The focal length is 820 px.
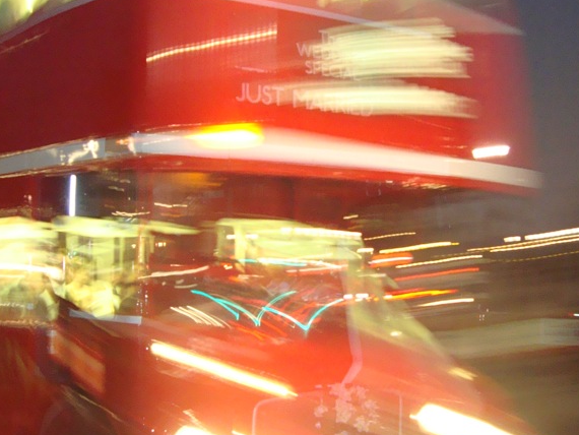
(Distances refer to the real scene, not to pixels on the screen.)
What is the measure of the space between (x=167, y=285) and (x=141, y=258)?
19 centimetres

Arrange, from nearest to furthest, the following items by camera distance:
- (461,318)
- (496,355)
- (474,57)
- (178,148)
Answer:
(178,148), (474,57), (461,318), (496,355)

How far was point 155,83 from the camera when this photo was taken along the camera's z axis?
4065 millimetres

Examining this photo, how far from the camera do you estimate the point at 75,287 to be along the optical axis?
436cm

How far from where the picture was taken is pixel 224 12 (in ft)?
14.1

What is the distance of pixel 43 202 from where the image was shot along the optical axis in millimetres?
4378

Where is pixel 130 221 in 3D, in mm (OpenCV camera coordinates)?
(-778, 20, 4069)

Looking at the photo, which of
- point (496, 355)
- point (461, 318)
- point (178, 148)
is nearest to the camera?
point (178, 148)

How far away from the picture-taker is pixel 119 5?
4.24 meters

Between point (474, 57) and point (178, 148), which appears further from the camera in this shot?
point (474, 57)

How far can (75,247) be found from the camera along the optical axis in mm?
4307

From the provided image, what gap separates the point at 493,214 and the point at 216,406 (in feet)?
7.87

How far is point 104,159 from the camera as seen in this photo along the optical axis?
161 inches

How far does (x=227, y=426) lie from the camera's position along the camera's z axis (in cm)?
404

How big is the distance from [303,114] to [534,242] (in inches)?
354

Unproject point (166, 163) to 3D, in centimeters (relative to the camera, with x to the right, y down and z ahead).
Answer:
(-59, -26, 401)

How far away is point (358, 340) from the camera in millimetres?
4765

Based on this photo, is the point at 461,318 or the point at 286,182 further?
the point at 461,318

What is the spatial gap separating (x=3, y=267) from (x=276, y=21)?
2087 mm

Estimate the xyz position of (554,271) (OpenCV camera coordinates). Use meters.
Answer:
(4.21, 0.86, 12.88)

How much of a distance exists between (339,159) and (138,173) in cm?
112

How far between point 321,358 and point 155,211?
1.18 meters
